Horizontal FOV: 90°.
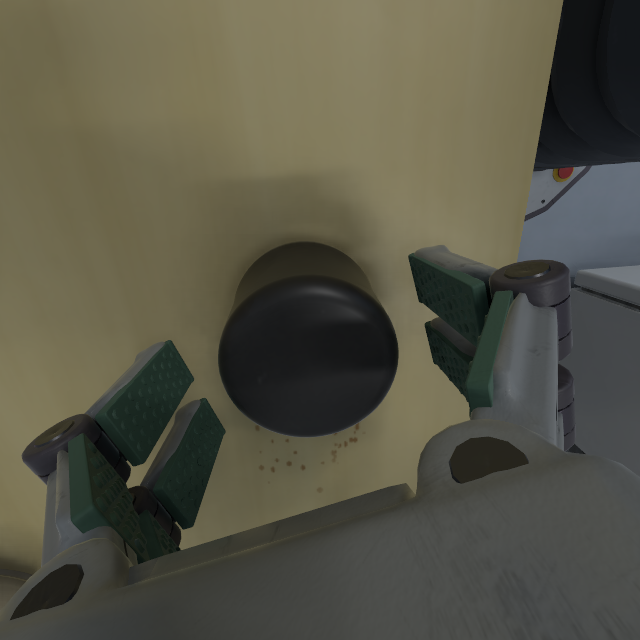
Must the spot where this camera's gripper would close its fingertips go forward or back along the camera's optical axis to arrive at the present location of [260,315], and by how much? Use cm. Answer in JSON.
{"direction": "back", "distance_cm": 2.2}

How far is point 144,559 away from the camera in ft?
0.200

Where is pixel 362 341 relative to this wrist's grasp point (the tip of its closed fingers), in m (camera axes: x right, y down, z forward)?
(0.020, -0.008, -0.016)

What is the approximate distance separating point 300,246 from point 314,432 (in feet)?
0.277

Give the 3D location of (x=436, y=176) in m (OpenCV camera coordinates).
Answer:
(0.057, -0.070, 0.155)

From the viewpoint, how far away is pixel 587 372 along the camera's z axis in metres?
1.029

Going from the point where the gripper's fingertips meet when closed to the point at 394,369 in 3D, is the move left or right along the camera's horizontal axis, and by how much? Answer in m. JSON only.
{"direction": "right", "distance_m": 0.033}

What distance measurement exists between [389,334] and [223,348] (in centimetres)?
5.9

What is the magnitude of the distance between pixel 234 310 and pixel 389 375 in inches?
2.43

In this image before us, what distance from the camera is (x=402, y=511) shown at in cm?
3.3

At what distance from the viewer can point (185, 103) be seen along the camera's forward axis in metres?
0.137

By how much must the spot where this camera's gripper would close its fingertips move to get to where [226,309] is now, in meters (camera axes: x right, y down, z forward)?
(-0.046, -0.021, 0.045)

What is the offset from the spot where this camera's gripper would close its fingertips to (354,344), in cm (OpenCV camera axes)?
(1.7, -0.7, -1.6)

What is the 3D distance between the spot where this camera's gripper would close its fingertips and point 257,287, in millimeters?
36

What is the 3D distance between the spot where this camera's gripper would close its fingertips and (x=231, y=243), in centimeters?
7.4

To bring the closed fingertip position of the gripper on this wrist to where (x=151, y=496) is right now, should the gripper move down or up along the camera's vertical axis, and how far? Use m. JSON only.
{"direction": "down", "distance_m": 0.039}

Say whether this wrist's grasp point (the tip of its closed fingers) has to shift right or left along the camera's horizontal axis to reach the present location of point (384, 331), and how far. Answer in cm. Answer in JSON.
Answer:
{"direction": "right", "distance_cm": 2.7}

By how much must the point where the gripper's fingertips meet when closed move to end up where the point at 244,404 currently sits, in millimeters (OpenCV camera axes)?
(-24, 16, -9)

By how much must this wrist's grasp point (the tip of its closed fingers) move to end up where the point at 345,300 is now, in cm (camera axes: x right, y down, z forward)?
(1.3, -2.2, -2.1)

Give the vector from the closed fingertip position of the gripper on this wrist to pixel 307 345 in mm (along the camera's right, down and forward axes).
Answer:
(0, -6, -17)
